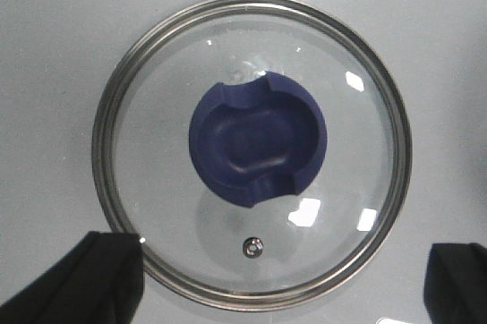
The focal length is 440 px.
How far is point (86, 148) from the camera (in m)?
0.243
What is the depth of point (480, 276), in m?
0.091
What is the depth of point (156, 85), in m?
0.249
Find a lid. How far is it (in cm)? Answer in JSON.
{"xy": [252, 150], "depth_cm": 20.2}
